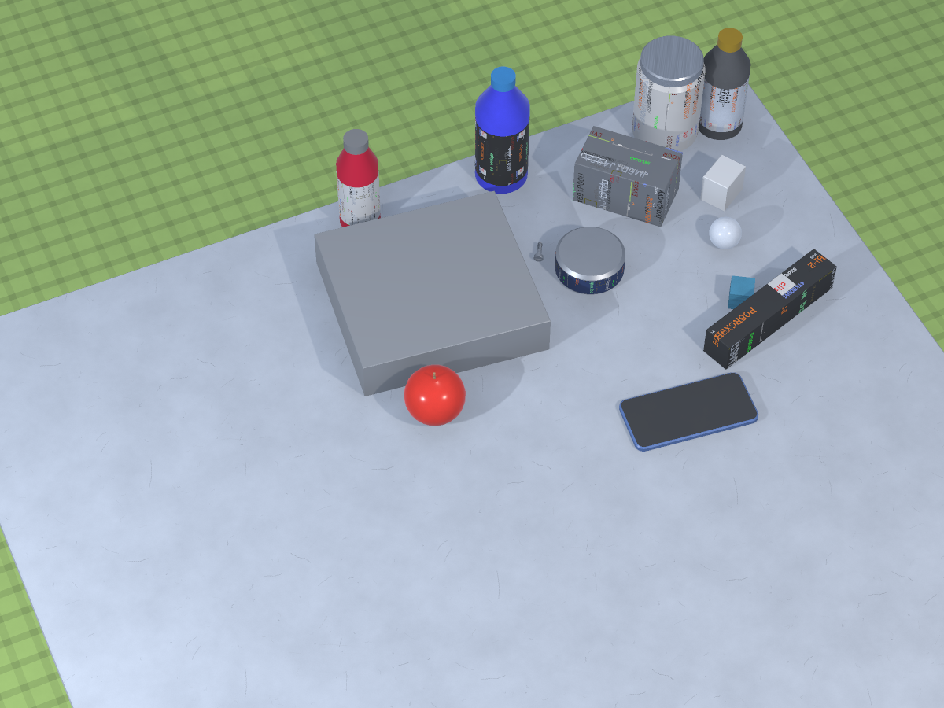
measured distance the spot at pixel <560, 116> to the cube located at <740, 290> = 1.18 metres
depth to the bottle located at <724, 86> = 2.87 metres
depth reading for the cube located at <740, 290> = 2.76 metres
the spot at pixel <934, 704> camera depth = 2.46 metres
deeper of the spot at pixel <125, 245> and the box located at <627, 176> = The spot at pixel <125, 245>
the spot at pixel <436, 278> camera distance = 2.74 metres
d(the box located at <627, 176>, the bottle located at <724, 86>) = 0.18 metres
the spot at pixel <518, 278>/the spot at pixel <560, 116> farther from lens = The spot at pixel <560, 116>
